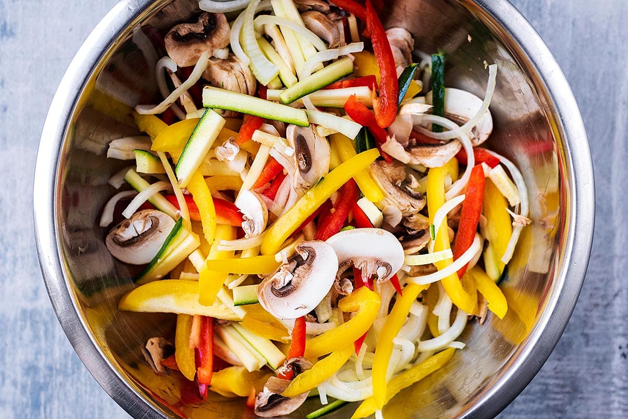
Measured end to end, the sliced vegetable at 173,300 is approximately 67 mm.
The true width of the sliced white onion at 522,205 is 5 mm.
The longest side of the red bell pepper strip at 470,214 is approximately 66 mm.
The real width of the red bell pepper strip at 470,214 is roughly 10 mm.
